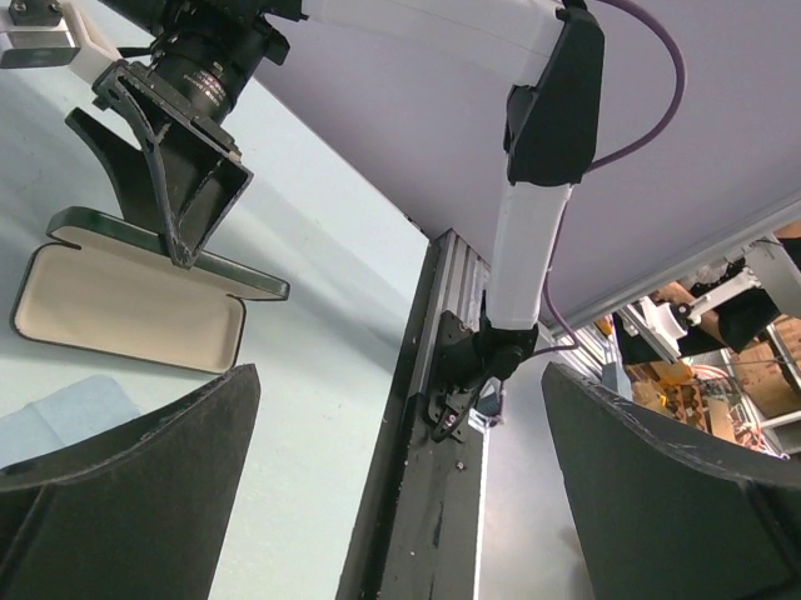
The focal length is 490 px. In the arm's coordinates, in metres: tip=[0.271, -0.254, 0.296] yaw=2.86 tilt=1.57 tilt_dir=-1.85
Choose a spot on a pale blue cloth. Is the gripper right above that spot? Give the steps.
Pale blue cloth: pixel (90, 406)
Spot straight below the gripper: (109, 544)
Error right in the image ≈ -0.042 m
Error up in the image ≈ 0.086 m
Image right, in the arm's axes = (cos(yaw), sin(yaw)) = (cos(2.86), sin(2.86)) = (-0.961, 0.278)
Image up, in the arm's axes = (-sin(yaw), cos(yaw)) = (-0.278, -0.961)
Move = error right × image right + error up × image up = -0.042 × (-0.961, 0.278) + 0.086 × (-0.278, -0.961) = (0.016, -0.094) m
Target = tip + move = (0.271, -0.254) + (0.016, -0.094) = (0.287, -0.348) m
Distance to move = √(0.016² + (-0.094)²) = 0.095 m
Lined up (within 0.02 m)? 0.095 ≥ 0.02, so no
